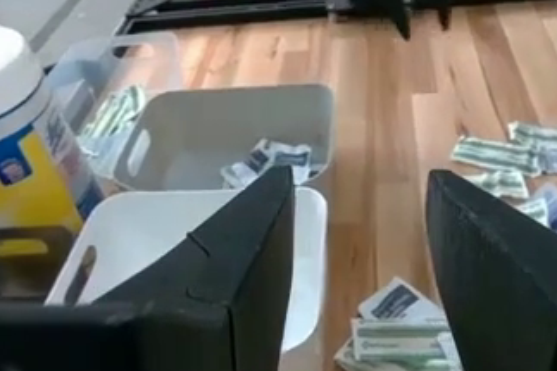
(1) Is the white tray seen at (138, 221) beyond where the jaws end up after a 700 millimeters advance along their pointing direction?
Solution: No
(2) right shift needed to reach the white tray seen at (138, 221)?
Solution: No
